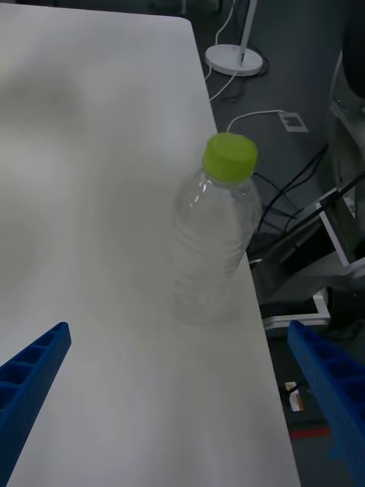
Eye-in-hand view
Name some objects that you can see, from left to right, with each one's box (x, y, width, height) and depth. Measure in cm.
- clear plastic bottle: [171, 134, 90, 189]; 19.0 cm
- white round stand base: [205, 44, 58, 32]; 222.7 cm
- black cable: [263, 205, 33, 15]; 143.7 cm

